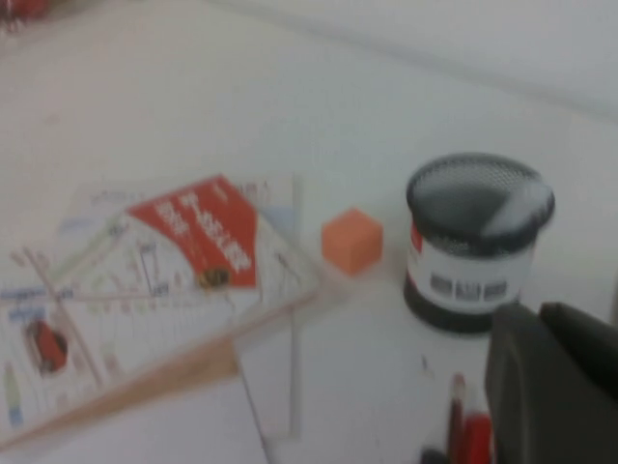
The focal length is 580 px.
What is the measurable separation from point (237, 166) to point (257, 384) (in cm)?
27.4

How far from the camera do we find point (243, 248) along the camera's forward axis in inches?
19.58

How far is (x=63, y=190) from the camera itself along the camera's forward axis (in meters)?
0.59

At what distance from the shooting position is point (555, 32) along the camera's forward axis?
0.62m

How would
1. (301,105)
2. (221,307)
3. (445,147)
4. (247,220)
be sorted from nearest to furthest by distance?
(221,307) → (247,220) → (445,147) → (301,105)

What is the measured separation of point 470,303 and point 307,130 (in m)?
0.32

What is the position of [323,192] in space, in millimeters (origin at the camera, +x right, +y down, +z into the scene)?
(21, -45, 567)

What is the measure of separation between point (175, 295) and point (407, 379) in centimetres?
18.9

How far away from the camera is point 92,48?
34.17 inches

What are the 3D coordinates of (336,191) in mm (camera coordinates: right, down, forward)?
(34, -45, 566)

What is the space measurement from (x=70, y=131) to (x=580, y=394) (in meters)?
0.69

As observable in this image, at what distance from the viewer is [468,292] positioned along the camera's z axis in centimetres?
39.3

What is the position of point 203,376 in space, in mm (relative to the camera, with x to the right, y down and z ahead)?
(-68, 96, 408)

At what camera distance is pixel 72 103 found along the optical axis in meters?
0.74

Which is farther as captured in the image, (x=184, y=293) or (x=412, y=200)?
(x=184, y=293)

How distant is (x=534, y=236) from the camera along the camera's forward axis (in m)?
0.37

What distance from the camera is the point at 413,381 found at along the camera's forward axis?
1.305 ft

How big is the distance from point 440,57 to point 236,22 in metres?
0.34

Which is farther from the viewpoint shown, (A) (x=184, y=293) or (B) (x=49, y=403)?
(A) (x=184, y=293)

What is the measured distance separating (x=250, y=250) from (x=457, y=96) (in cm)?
35.2

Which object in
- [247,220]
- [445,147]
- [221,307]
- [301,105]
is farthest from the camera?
[301,105]

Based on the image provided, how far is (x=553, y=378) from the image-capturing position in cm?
8.4

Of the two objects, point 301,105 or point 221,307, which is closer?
point 221,307
